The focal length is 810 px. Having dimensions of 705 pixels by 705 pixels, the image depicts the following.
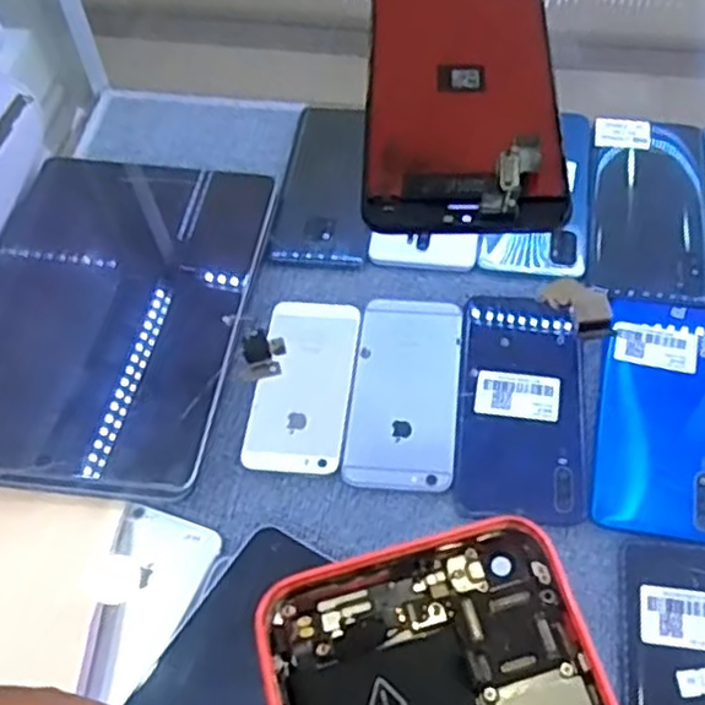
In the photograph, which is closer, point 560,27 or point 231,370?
point 231,370

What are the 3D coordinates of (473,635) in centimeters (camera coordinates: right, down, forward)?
(2.3, 5.4, 15.3)

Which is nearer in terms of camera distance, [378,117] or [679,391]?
[378,117]

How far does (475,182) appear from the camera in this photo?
221 mm

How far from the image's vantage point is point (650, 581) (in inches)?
16.72

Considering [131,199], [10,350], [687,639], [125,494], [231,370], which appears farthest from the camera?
[131,199]

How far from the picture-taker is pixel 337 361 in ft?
1.709

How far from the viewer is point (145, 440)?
782 mm

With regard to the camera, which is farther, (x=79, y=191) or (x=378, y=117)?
(x=79, y=191)

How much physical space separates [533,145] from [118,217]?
1.941ft

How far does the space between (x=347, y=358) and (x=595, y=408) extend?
0.518 feet

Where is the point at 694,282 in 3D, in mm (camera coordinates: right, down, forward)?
(228, -46, 529)

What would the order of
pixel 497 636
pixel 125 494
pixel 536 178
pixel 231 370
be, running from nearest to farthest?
1. pixel 497 636
2. pixel 536 178
3. pixel 125 494
4. pixel 231 370

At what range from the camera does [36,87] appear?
0.667 metres

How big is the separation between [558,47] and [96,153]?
0.383m

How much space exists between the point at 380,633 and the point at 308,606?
0.050 feet

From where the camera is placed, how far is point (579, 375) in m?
0.498

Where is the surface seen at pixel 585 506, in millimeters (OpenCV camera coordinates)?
(132, 88, 451)

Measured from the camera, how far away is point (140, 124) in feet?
2.151

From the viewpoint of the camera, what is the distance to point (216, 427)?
1.636 ft

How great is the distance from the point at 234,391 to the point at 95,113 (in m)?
0.308

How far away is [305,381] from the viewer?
0.512m

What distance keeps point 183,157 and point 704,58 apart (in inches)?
17.27
